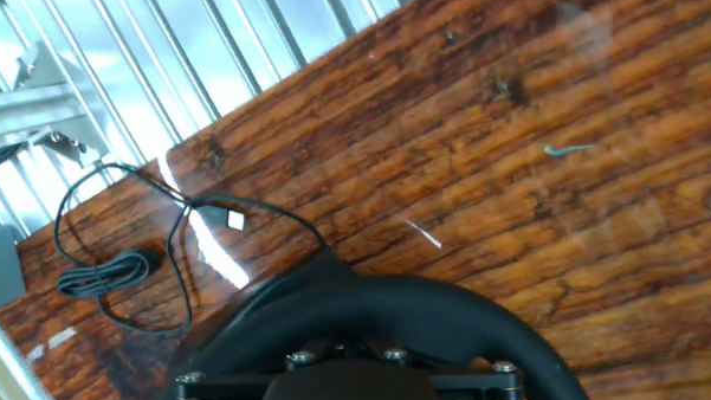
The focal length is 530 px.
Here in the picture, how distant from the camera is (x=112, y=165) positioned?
434mm

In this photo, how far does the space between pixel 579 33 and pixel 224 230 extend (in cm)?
28.3

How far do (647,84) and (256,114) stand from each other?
0.811 feet

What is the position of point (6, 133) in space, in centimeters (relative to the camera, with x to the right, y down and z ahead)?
(-23.9, -4.6, 36.6)

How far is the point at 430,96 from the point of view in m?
0.342

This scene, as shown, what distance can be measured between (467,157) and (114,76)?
0.891 ft

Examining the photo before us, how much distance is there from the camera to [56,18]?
1.340 ft

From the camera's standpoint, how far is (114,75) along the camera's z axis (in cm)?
40.8

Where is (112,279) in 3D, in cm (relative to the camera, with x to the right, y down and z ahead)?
(-20.8, 6.8, 45.7)

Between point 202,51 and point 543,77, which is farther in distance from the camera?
point 202,51

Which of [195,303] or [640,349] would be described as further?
[195,303]

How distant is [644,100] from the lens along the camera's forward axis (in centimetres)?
30.6

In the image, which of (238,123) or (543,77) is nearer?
(543,77)

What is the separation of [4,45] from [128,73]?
11.8cm

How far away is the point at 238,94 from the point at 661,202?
11.15 inches

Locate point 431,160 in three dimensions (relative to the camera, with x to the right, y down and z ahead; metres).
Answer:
(0.050, -0.026, 0.354)

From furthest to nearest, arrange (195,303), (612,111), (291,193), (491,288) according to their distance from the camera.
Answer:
(195,303) > (291,193) > (491,288) > (612,111)

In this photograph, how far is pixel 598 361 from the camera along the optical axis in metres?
0.361

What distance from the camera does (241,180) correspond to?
402 millimetres

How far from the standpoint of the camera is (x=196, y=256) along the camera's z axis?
17.21 inches

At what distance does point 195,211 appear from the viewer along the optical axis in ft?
1.390

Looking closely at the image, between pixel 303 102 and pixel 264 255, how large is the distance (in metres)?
0.126

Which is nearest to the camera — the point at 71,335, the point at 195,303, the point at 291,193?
the point at 291,193
